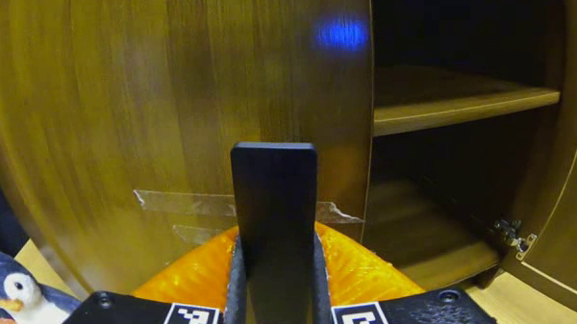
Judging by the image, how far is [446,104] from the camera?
0.219 meters

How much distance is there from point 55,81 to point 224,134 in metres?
0.113

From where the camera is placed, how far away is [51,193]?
0.181 metres

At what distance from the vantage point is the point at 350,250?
120mm

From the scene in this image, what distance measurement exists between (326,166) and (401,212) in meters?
0.388

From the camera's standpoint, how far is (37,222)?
0.639 feet

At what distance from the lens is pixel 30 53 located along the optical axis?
129 millimetres

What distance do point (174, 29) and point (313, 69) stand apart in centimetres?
7.6

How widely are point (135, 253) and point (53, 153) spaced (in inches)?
4.10

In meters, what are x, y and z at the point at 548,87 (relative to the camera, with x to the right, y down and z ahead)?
(0.278, -0.066, 0.233)

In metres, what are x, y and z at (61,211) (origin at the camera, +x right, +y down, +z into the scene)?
(-0.172, 0.057, 0.190)

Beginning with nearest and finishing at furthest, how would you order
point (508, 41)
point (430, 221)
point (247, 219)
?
1. point (247, 219)
2. point (508, 41)
3. point (430, 221)

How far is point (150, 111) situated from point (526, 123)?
1.286ft

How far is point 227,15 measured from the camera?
0.133 m

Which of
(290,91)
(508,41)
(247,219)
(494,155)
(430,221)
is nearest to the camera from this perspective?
(247,219)

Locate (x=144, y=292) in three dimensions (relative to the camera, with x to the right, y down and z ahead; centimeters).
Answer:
(-4.7, 5.4, 9.0)

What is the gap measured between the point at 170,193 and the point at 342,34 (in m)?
0.146

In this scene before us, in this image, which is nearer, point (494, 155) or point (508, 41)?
point (508, 41)

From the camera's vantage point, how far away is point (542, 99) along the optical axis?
21.9cm

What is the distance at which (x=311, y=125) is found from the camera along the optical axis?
6.41 inches

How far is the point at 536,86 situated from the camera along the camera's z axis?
247 mm

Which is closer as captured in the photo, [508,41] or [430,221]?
[508,41]

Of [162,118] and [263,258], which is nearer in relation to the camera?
[263,258]
